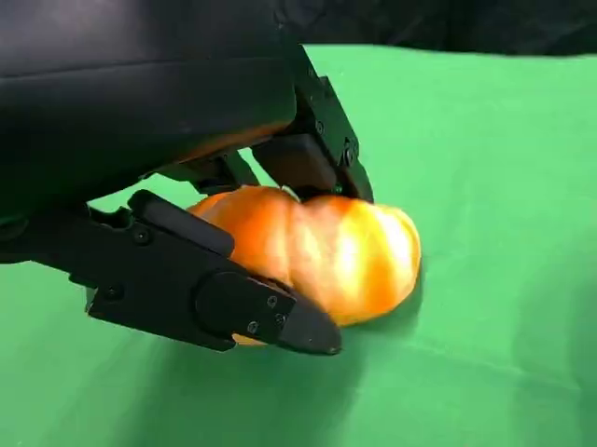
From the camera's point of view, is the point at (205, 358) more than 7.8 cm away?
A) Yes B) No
A)

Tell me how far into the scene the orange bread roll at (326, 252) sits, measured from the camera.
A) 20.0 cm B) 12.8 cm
B)

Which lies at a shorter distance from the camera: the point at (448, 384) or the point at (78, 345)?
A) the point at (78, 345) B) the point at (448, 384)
B)

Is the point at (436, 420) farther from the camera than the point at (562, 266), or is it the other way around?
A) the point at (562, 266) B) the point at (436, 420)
A)

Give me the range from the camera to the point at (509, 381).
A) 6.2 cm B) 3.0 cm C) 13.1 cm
C)

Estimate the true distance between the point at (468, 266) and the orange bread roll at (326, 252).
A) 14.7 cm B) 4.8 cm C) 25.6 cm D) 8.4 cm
D)

